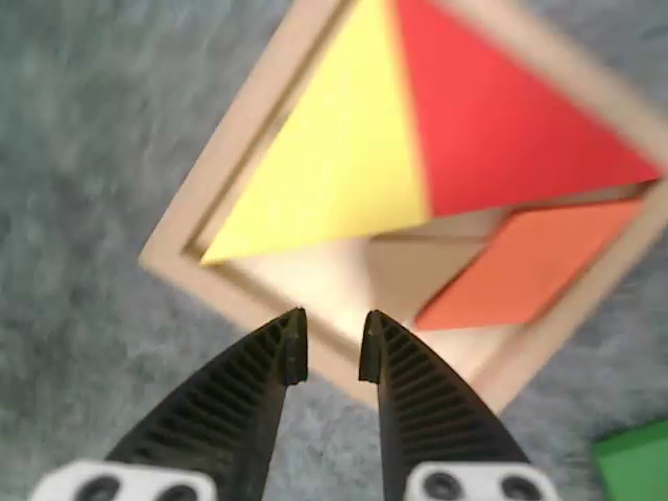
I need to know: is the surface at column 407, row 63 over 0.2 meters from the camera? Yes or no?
no

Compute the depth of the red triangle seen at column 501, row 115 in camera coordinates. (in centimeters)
Close to 13 centimeters.

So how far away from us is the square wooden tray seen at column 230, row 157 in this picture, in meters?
Estimated at 0.14 meters.

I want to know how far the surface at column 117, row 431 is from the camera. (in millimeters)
That's 168 millimeters.

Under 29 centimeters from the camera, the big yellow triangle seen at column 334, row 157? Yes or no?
yes

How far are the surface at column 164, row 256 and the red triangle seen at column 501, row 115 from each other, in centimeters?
It comes to 11 centimeters.

